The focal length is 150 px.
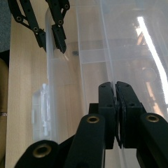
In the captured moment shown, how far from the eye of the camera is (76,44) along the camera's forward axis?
1.062 ft

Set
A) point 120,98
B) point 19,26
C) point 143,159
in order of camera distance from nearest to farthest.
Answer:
point 143,159, point 120,98, point 19,26

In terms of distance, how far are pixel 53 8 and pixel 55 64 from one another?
75 mm

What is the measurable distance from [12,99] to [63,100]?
0.092 meters

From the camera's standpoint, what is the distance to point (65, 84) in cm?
29.5

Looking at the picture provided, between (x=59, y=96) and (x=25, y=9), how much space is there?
0.491ft

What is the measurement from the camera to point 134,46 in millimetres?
218

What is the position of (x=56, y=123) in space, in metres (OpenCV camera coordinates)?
(-0.032, 0.047, 0.184)

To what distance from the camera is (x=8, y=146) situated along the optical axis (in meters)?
0.263

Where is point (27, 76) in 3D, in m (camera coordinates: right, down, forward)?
(-0.108, -0.015, 0.304)

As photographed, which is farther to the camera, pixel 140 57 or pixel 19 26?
pixel 19 26

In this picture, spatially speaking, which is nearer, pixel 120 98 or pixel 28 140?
pixel 120 98

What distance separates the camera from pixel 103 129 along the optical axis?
0.064 m

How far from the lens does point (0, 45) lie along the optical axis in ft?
3.443

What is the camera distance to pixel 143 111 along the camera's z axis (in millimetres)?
77

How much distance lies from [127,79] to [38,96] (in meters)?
0.130

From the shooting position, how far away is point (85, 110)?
0.911 feet
